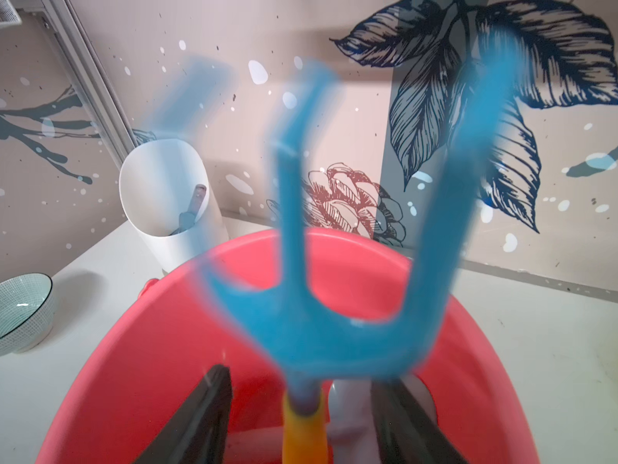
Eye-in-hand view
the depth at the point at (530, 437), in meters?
0.104
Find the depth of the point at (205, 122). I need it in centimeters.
48.0
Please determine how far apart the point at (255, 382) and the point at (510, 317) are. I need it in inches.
12.5
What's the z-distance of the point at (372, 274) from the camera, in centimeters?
19.2
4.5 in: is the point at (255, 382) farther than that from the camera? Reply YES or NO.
YES
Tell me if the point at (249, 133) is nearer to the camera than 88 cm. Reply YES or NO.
YES
